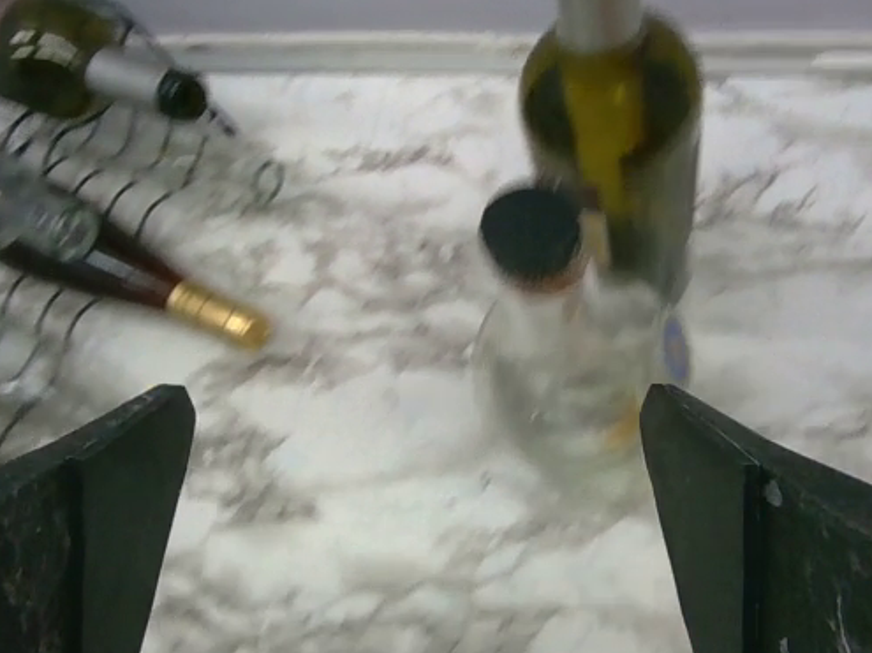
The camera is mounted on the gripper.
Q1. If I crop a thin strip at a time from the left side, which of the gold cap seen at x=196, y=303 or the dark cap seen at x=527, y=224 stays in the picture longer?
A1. The dark cap

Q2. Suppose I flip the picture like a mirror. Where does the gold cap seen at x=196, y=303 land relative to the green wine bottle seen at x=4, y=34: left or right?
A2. Left

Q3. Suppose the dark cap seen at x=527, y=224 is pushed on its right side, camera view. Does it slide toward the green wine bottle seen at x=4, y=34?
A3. Yes

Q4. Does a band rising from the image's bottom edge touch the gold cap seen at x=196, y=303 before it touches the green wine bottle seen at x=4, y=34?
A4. Yes

